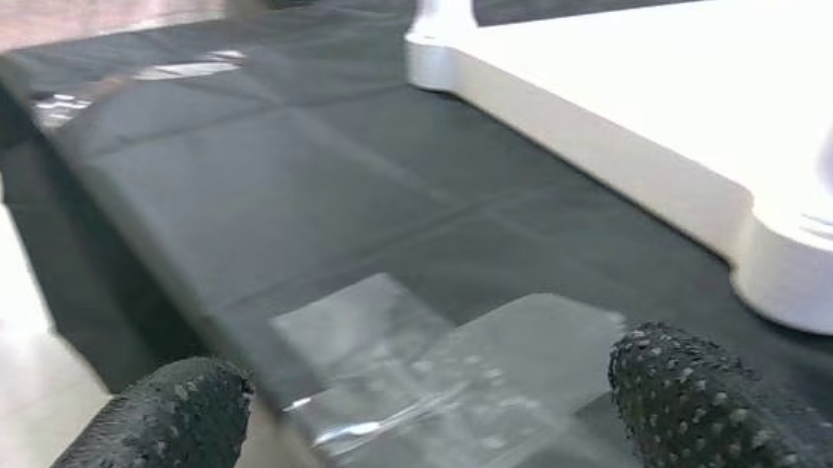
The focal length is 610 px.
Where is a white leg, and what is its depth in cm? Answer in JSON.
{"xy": [445, 19], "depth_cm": 39.4}
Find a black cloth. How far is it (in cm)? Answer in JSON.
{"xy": [197, 208], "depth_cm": 28.0}
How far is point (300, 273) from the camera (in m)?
0.234
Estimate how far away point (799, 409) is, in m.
0.070
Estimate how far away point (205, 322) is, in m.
0.217
